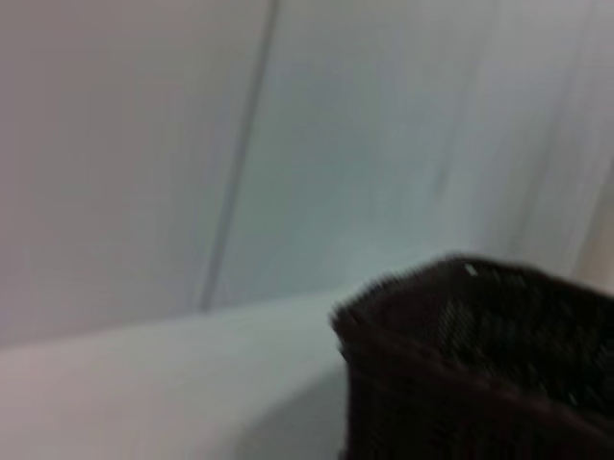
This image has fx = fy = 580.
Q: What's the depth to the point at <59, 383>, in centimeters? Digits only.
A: 38.2
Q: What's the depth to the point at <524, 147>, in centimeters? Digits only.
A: 86.3
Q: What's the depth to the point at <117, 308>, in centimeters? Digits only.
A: 42.6
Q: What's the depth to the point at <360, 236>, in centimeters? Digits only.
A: 62.7
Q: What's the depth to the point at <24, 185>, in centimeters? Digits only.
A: 35.9
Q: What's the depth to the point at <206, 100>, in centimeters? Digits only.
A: 43.3
